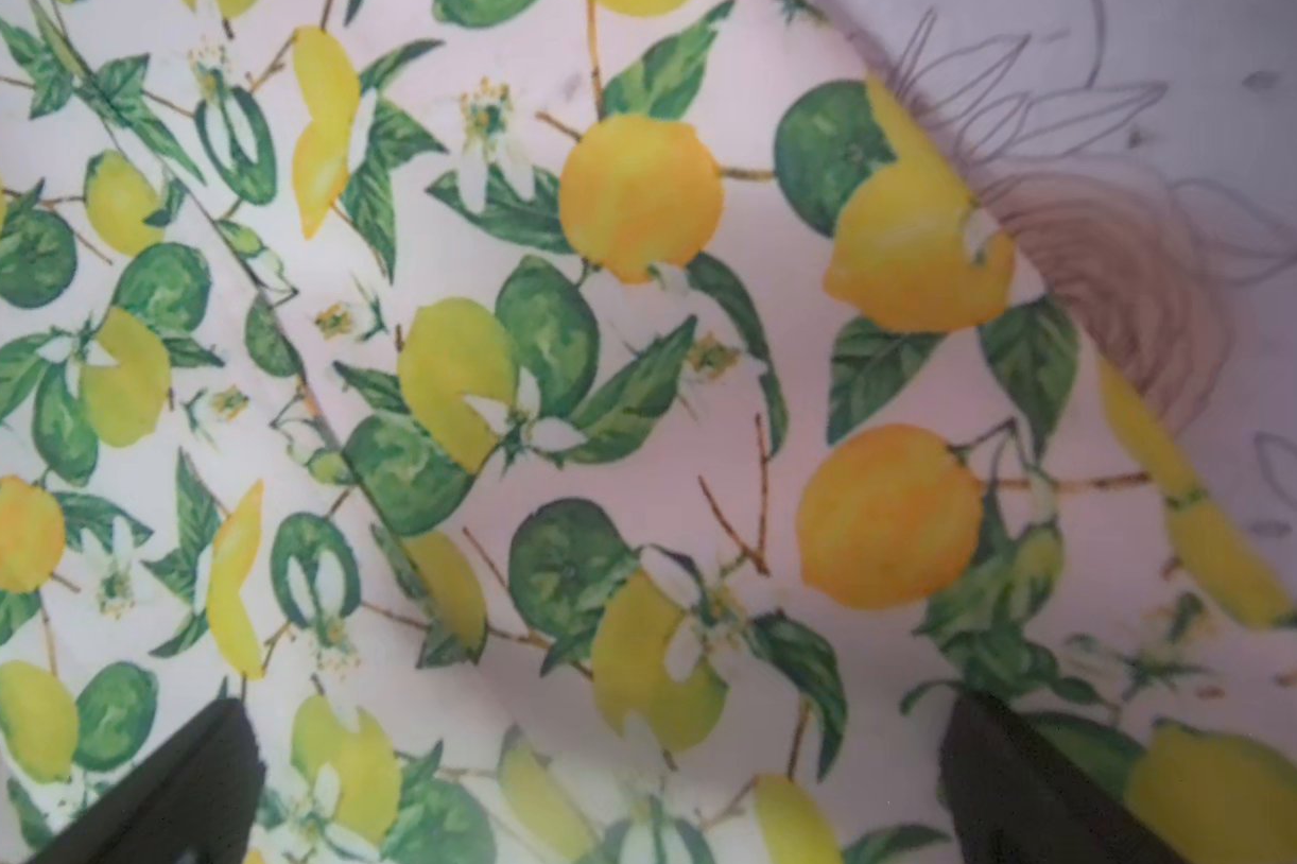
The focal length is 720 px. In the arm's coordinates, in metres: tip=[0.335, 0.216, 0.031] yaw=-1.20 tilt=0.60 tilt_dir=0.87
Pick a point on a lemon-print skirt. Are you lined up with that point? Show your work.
Lemon-print skirt: at (312, 282)
Where the gripper would land, going straight down: (622, 695)
Offset right in the picture ≈ -0.055 m
Offset up in the picture ≈ 0.060 m
Picture right, in the arm's axes = (cos(yaw), sin(yaw)) = (cos(-1.20), sin(-1.20)) = (0.362, -0.932)
Picture up, in the arm's axes = (-sin(yaw), cos(yaw)) = (0.932, 0.362)
Move = offset right × picture right + offset up × picture up = -0.055 × (0.362, -0.932) + 0.060 × (0.932, 0.362) = (0.036, 0.073) m
New position = tip + move = (0.335, 0.216) + (0.036, 0.073) = (0.371, 0.289) m
Length of the move = √(0.036² + 0.073²) = 0.081 m
Lined up (within 0.02 m)? 0.081 ≥ 0.02, so no
